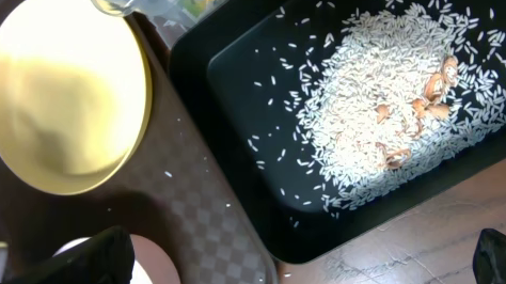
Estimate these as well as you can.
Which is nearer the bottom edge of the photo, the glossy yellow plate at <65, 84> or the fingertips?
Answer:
The fingertips are nearer the bottom of the photo than the glossy yellow plate at <65, 84>.
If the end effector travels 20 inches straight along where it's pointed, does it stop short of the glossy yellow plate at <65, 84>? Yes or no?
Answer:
no
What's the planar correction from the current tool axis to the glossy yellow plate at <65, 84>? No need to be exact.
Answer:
Move the gripper 9 inches left and 1 inch down.
